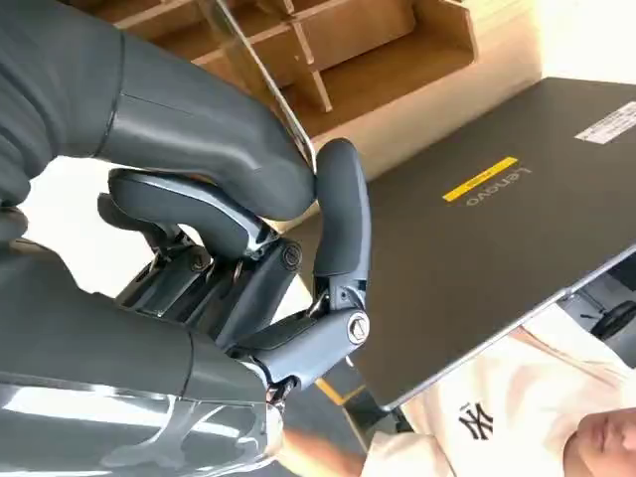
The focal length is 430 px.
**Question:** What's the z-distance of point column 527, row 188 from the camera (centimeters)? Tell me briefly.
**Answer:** From the lens, point column 527, row 188 is about 34.5 centimeters away.

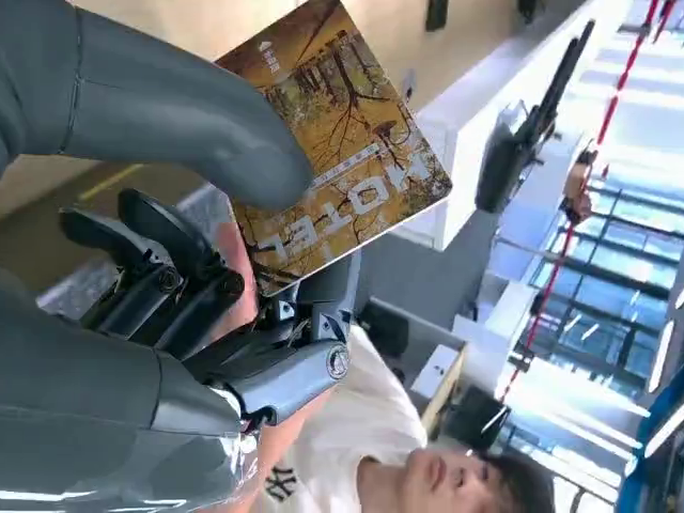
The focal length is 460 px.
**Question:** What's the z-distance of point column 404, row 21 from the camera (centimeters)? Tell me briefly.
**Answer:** From the lens, point column 404, row 21 is about 92.9 centimeters away.

